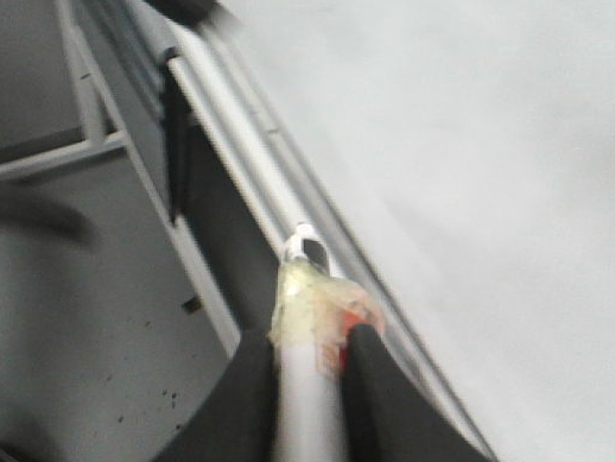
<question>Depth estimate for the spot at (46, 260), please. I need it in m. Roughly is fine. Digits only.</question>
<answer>1.22</answer>
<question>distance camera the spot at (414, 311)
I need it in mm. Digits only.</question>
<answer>279</answer>
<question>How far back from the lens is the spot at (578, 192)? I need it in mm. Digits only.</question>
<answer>171</answer>
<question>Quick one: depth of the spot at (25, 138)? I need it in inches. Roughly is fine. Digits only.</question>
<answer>47</answer>
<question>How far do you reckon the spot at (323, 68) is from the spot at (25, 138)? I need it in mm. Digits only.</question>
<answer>1100</answer>
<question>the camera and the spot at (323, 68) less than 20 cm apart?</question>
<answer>No.</answer>
